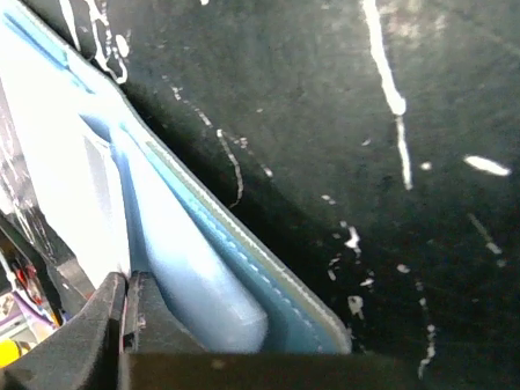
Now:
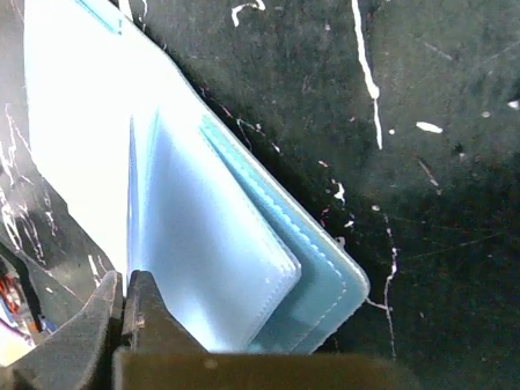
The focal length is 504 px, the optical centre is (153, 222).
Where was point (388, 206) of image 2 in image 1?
[421, 270]
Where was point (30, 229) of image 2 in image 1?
[38, 226]
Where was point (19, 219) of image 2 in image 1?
[28, 214]
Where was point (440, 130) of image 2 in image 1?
[505, 172]
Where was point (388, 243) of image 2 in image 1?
[422, 319]
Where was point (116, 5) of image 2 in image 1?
out of view
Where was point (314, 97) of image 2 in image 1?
[311, 108]
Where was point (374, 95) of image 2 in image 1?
[398, 111]
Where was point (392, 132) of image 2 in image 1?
[425, 167]
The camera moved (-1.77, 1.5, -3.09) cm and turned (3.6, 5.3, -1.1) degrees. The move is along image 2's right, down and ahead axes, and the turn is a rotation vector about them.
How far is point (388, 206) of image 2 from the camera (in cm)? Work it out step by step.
In image 1: (421, 270)
Lens distortion: small
Without the rotation = (421, 270) rotated by (-3.6, -5.3, 1.1) degrees = (364, 304)
Shift in y = 304 − 206 = 98 px
Pixels from centre = 304 − 222 = 82 px
Depth = (focal length × move down − pixels from centre × move ahead) / shift = (504 × 1.5 − 82 × (-3.09)) / 98 = (756 − (-253.38)) / 98 = 1009.38 / 98 = 10.3 cm
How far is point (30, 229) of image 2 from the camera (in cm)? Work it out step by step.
In image 1: (38, 226)
Lens distortion: small
Without the rotation = (38, 226) rotated by (-3.6, -5.3, 1.1) degrees = (-13, 256)
Shift in x = -13 − 30 = -43 px
Pixels from centre = -13 − 153 = -166 px
Depth = (focal length × move right − pixels from centre × move ahead) / shift = (504 × (-1.77) − (-166) × (-3.09)) / (-43) = (-892.08 − 512.94) / (-43) = -1405.02 / (-43) = 32.7 cm
